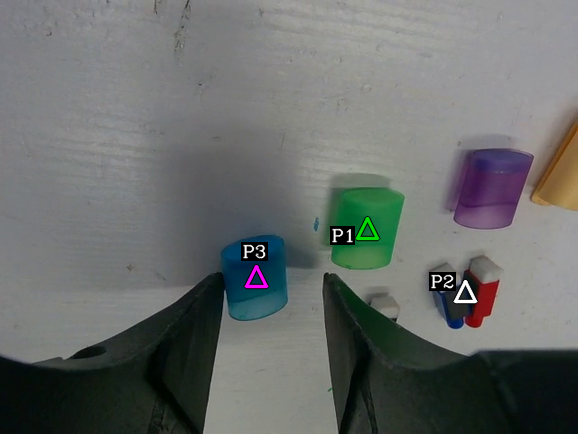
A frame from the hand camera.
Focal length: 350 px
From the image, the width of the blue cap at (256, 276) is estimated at 0.025 m.
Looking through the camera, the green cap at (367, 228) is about 0.137 m away.
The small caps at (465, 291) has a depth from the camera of 0.170 m.
